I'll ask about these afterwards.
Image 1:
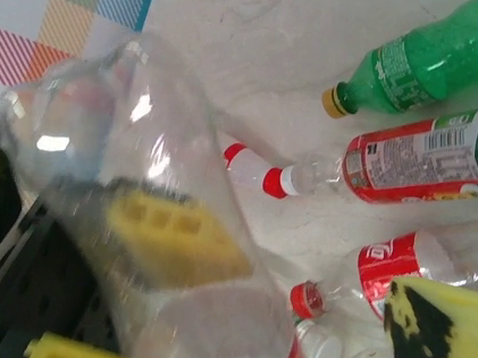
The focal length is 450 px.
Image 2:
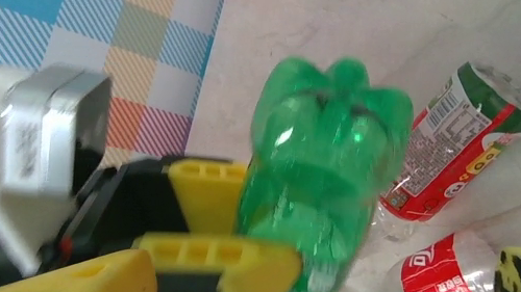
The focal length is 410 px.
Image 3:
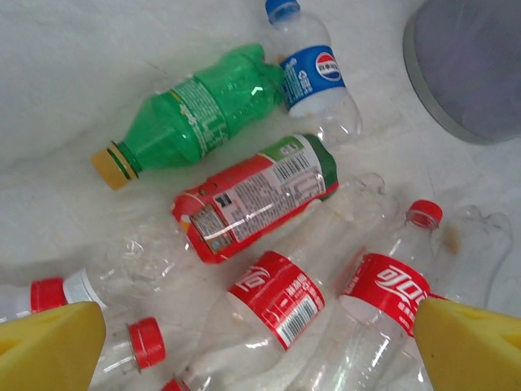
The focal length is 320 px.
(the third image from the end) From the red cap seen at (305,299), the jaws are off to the left as seen in the photo.
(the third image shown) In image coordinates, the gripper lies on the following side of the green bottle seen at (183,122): right.
